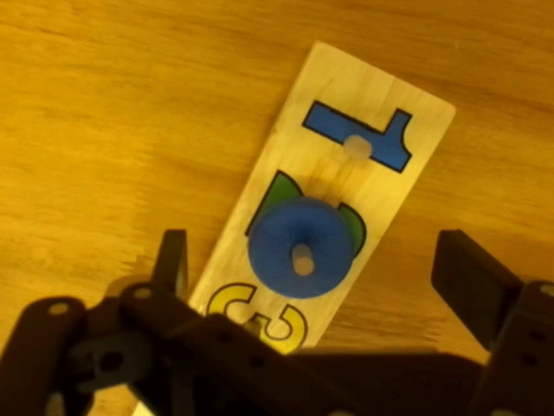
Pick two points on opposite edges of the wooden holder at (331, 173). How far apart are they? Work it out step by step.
Real span ≈ 5.7 cm
Edge pixels: (252, 170), (381, 236)
Span in the image = √((381 − 252)² + (236 − 170)²) = 145 px
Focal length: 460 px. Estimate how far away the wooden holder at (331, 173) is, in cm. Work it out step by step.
Depth = focal length × real span ÷ span in the image = 460 × 5.7 ÷ 145 = 18.1 cm
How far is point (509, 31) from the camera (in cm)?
15.8
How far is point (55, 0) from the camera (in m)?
0.17
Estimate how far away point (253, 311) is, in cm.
19.0
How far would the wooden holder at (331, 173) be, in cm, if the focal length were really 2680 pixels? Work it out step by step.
Depth = focal length × real span ÷ span in the image = 2680 × 5.7 ÷ 145 = 105.4 cm
